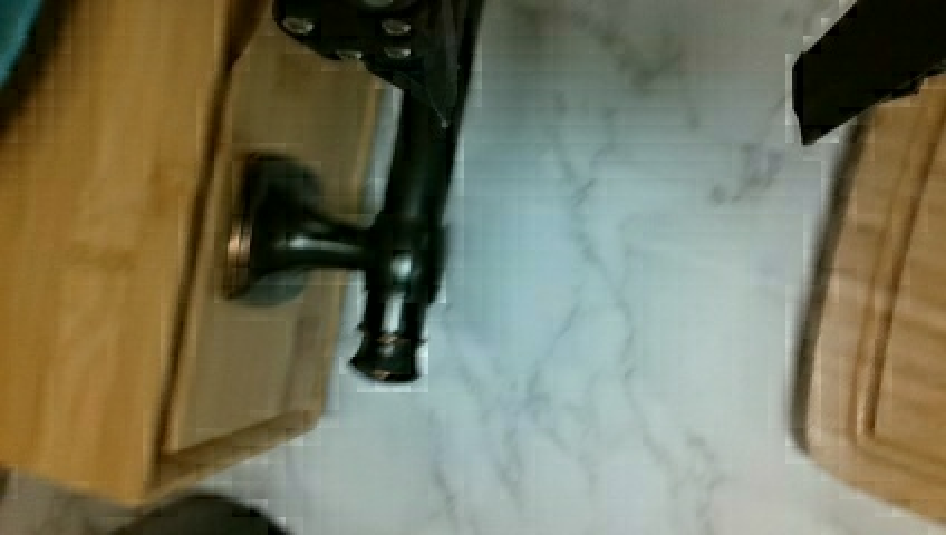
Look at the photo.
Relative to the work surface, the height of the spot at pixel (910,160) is 17 mm.
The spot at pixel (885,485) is 18 mm above the work surface.
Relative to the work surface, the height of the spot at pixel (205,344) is 113 mm.
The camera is 306 mm above the work surface.
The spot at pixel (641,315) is 0 mm above the work surface.
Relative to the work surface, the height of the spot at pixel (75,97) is 132 mm.
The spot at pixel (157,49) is 132 mm above the work surface.
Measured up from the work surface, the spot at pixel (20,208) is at 131 mm.
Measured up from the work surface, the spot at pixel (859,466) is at 18 mm.
